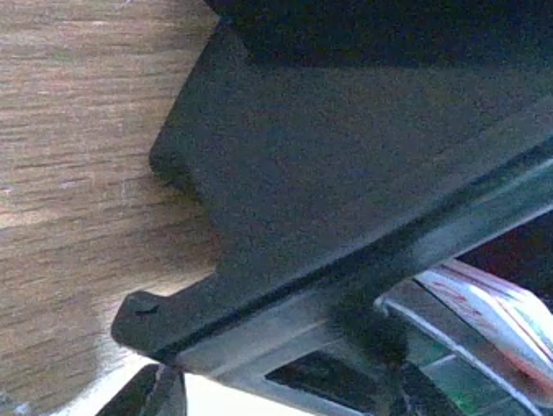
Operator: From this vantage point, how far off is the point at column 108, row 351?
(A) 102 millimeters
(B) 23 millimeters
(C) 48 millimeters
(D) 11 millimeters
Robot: (A)
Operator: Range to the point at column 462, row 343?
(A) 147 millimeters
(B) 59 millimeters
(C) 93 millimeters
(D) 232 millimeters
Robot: (C)
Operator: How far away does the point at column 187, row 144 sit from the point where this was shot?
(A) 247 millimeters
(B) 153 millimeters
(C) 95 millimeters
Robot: (C)
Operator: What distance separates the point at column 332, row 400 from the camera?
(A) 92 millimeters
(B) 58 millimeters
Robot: (A)
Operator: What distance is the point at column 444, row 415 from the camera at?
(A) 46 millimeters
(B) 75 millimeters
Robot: (B)
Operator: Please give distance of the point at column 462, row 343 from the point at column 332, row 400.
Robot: 20 millimeters.
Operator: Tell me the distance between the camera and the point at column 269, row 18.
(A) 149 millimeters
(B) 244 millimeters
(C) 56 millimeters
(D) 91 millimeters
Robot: (D)
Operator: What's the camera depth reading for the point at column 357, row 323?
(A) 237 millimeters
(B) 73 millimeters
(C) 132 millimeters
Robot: (B)
